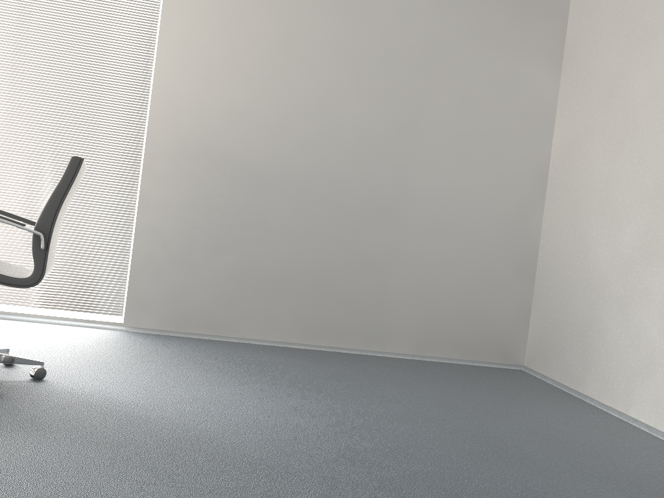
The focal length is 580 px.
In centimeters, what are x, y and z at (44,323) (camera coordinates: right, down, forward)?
(-201, 52, 403)

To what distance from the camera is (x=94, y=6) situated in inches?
163

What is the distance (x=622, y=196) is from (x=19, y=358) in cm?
352

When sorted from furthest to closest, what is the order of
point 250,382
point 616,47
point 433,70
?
point 433,70, point 616,47, point 250,382

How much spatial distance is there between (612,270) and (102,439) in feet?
10.1

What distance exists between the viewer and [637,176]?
138 inches

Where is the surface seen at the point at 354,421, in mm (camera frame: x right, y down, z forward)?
(104, 797, 2662)

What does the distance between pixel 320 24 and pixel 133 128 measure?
1.58 m

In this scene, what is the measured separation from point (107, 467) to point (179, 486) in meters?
0.26

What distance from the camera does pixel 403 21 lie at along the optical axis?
4384 millimetres

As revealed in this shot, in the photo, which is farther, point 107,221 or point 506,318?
point 506,318

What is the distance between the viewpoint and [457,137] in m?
4.47

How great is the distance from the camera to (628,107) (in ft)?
12.1

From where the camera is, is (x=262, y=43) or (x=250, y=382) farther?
(x=262, y=43)

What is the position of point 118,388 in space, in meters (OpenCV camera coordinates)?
(-1.01, 0.66, 2.71)

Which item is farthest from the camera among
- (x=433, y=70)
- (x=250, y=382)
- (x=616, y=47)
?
(x=433, y=70)

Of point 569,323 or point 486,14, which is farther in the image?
point 486,14

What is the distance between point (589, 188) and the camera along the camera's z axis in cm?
399

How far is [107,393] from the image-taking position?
2.62 metres

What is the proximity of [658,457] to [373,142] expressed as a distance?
274 cm

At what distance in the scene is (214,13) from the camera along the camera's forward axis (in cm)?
419

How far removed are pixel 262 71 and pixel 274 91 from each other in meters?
0.17

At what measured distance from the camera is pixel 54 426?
2139 mm
